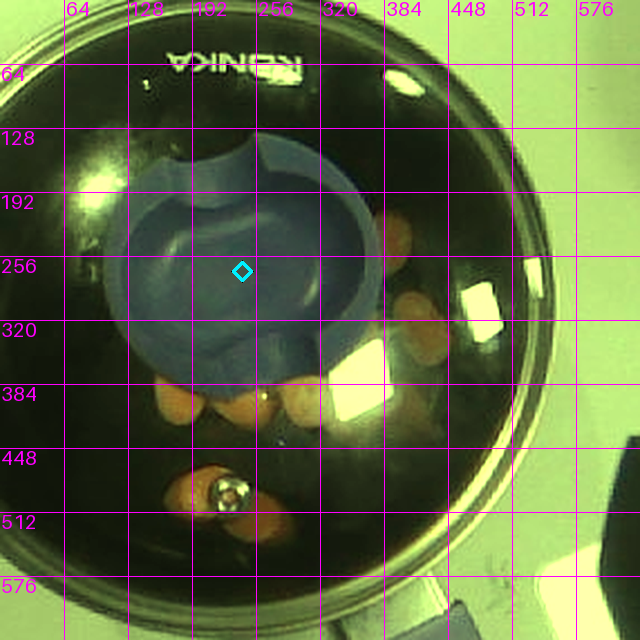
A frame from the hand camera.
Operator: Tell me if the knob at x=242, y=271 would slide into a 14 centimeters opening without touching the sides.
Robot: Yes
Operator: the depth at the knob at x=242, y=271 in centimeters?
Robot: 24.5
